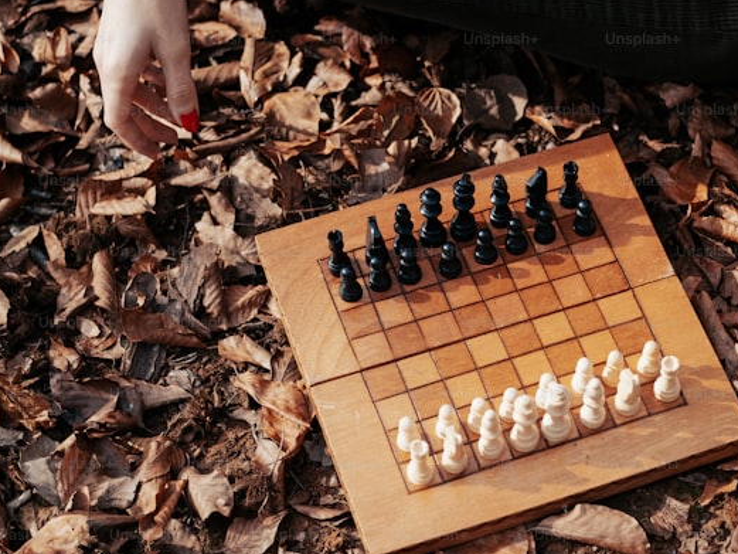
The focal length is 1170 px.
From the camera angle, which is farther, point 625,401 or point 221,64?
point 221,64

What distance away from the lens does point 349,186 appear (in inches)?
111

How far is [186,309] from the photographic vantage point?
2.64 metres

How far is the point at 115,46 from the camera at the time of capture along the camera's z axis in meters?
2.34

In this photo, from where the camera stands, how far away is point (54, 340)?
2.65 metres

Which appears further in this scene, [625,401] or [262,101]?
[262,101]

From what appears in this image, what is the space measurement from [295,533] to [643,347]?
799mm

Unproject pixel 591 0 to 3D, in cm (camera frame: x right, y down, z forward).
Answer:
(50, -63, 262)

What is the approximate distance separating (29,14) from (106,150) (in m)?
0.53

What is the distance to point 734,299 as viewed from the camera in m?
2.51

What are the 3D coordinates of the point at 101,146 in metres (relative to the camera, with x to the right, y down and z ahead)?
(-0.64, -0.32, 2.94)

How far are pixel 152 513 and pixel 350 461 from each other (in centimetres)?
41

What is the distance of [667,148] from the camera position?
2.76 meters

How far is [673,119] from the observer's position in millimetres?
2797

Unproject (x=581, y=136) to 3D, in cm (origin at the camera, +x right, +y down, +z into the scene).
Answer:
(52, -34, 283)

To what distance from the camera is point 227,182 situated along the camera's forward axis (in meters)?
2.84

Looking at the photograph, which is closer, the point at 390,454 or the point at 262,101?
the point at 390,454

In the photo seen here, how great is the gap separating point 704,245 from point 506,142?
1.82 ft

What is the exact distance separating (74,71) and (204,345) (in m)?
0.89

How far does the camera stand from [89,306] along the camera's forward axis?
8.84ft

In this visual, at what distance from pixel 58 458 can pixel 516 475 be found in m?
0.94
